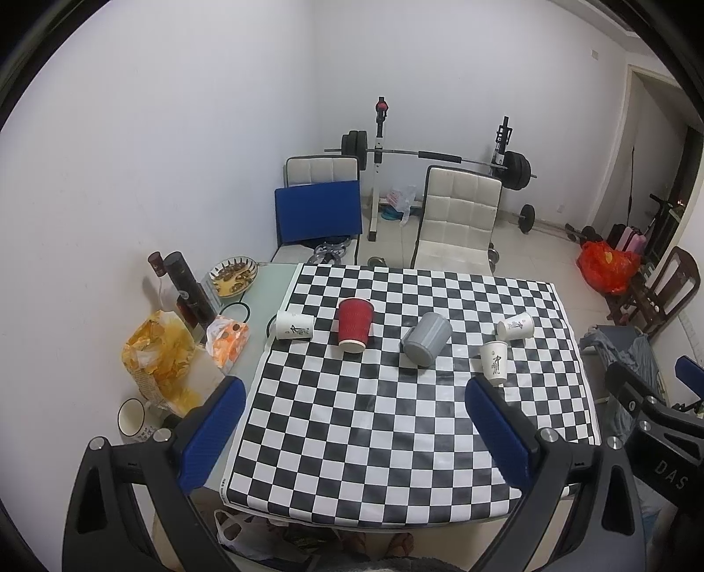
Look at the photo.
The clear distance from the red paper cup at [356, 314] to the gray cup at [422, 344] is 8.0 centimetres.
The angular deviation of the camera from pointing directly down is 45 degrees.
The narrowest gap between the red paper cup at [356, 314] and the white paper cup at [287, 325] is 6.5 centimetres.
